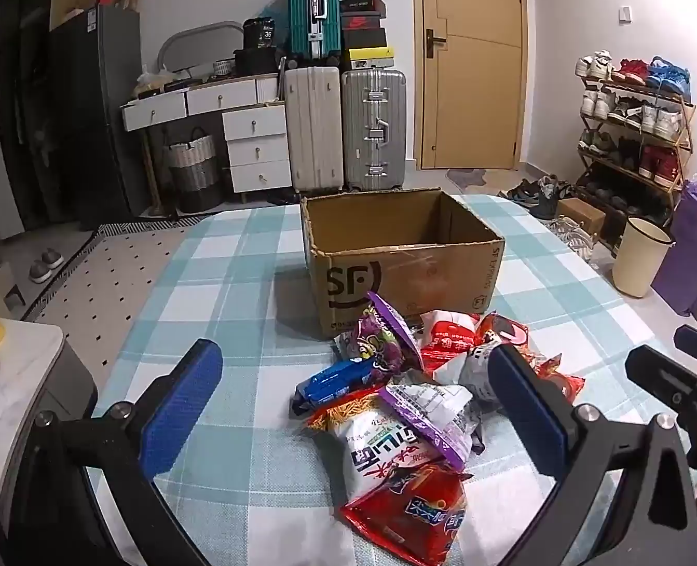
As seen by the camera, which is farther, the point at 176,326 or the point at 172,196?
the point at 172,196

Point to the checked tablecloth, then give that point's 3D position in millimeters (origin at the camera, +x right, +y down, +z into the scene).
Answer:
[218,289], at (-205, 13, 477)

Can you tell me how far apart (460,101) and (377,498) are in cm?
283.3

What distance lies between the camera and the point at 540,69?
206.8 cm

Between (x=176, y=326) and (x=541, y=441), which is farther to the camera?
(x=176, y=326)

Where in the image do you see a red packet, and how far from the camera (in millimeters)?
[410,512], 174 millimeters

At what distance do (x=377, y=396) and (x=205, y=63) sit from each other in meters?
2.428

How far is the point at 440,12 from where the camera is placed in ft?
5.908

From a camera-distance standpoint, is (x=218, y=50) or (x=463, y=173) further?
(x=463, y=173)

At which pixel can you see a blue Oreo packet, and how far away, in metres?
(332, 385), 0.266 metres

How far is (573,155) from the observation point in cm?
198.6

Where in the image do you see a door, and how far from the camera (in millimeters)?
(472,45), 1988 millimeters

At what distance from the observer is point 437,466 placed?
19.9 cm

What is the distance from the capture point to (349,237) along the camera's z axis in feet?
1.663

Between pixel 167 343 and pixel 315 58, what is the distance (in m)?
1.911

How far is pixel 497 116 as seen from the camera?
7.815ft

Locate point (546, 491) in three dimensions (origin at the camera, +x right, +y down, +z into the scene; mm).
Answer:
(172, 193, 199)

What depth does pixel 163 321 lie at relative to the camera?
413mm

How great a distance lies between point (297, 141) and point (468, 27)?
5.915ft

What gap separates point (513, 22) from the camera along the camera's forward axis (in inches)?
72.30

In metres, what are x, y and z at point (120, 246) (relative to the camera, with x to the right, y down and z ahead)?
(-1.488, -0.198, 1.692)
